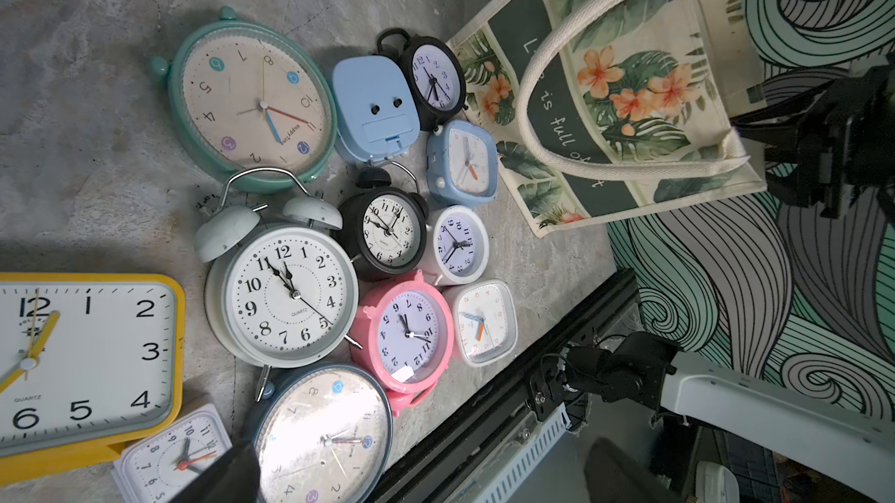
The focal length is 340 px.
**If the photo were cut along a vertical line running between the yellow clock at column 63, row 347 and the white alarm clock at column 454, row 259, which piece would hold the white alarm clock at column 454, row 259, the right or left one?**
Right.

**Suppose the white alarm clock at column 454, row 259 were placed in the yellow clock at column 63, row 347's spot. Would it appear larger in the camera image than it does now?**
Yes.

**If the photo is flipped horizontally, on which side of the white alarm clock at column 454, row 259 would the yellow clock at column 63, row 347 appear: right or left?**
Right.

